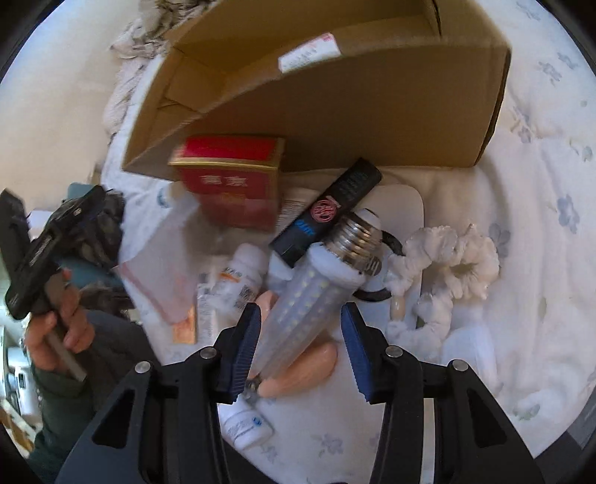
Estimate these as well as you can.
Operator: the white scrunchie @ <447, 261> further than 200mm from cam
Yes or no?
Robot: no
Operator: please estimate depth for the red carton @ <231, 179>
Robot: 114mm
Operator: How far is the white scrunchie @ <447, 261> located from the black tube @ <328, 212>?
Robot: 69mm
